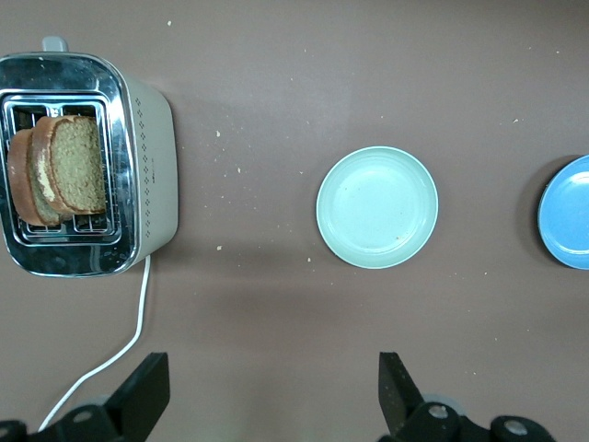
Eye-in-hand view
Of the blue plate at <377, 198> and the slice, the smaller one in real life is the slice.
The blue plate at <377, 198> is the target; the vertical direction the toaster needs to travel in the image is down.
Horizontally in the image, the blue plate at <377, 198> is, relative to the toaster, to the right.
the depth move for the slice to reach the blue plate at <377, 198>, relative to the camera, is farther
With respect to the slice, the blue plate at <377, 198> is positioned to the right in the frame.
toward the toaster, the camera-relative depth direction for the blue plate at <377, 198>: closer
